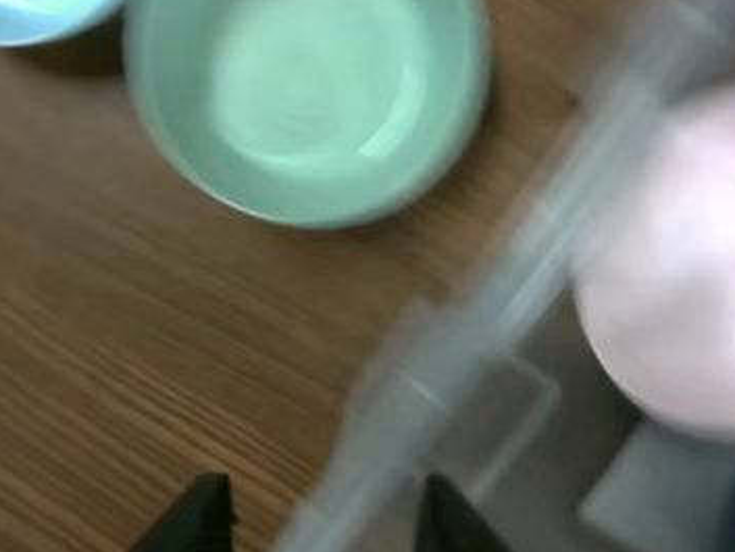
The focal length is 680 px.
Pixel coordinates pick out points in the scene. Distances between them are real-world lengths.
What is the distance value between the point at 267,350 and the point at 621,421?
160mm

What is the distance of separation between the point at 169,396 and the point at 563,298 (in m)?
0.180

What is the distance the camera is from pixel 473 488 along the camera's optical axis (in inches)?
12.29

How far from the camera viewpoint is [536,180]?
28.5 cm

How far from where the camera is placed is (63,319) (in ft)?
0.977

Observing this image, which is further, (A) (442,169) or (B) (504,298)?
(A) (442,169)

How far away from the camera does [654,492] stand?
31.2 cm

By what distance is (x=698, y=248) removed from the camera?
28.7 cm

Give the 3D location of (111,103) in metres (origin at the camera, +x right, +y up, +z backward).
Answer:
(-0.108, 0.073, -0.279)

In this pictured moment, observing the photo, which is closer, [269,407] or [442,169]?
[442,169]

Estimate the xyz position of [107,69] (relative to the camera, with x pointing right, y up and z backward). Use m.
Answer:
(-0.109, 0.086, -0.276)

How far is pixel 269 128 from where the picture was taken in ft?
0.919

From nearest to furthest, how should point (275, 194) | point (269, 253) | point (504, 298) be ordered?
point (504, 298) → point (275, 194) → point (269, 253)

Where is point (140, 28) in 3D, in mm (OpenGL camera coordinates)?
(-79, 86, -229)

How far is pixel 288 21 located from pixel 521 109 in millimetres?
102

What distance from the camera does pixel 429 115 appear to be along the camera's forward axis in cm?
25.8

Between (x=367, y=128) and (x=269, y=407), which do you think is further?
(x=269, y=407)

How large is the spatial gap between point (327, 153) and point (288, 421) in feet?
0.399

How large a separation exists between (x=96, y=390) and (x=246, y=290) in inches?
3.37

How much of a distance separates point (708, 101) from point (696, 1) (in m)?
0.039

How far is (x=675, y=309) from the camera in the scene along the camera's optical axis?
285 millimetres

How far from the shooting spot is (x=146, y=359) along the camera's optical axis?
0.988ft

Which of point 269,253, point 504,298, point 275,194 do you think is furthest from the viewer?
point 269,253
